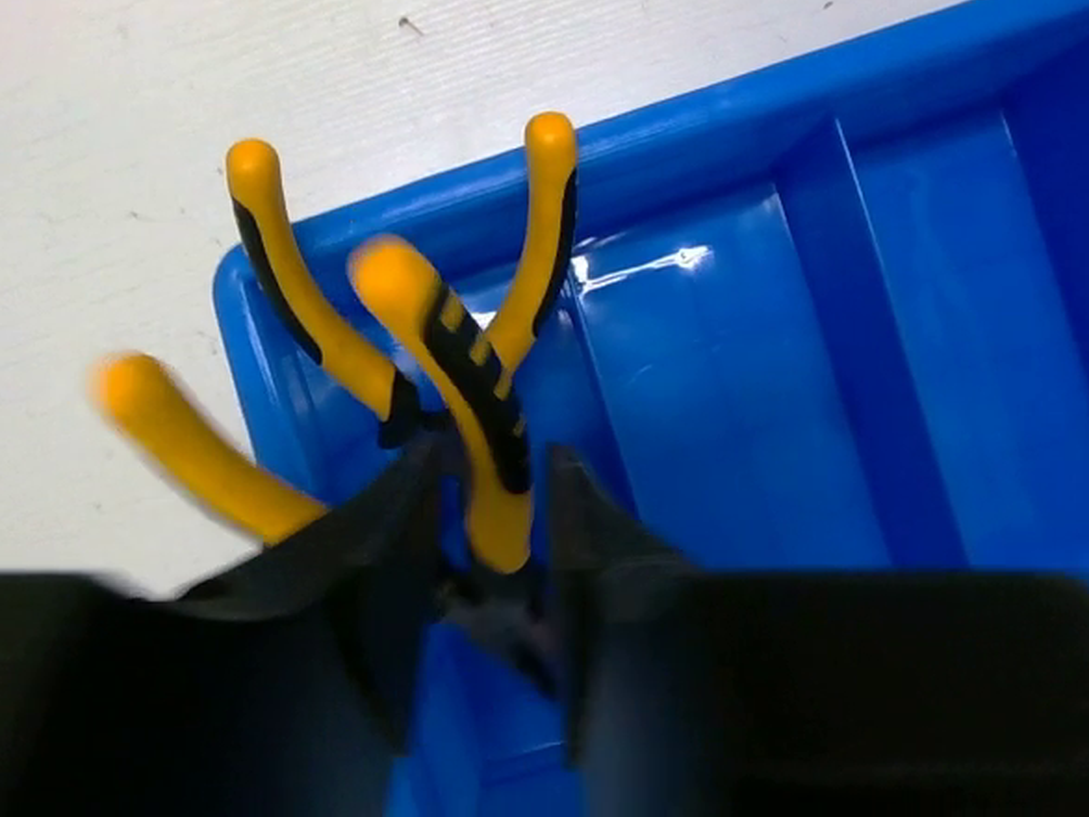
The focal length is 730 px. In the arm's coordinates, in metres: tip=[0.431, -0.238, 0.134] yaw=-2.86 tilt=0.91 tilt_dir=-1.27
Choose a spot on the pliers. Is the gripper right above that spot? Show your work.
Pliers: at (466, 372)
Spot straight below the gripper: (490, 460)
Error right in the picture ≈ -0.002 m
Error up in the picture ≈ 0.017 m
Picture right, in the arm's axes = (cos(yaw), sin(yaw)) = (cos(-2.86), sin(-2.86)) = (-0.961, -0.278)
Picture up, in the arm's axes = (-sin(yaw), cos(yaw)) = (0.278, -0.961)
Move = error right · picture right + error up · picture up = -0.002 · (-0.961, -0.278) + 0.017 · (0.278, -0.961) = (0.007, -0.016) m
Goal = tip + move = (0.431, -0.238) + (0.007, -0.016) = (0.438, -0.254) m
Length of the move = √(0.007² + (-0.016)²) = 0.017 m
Lined up (within 0.02 m)? 0.017 < 0.02, so yes
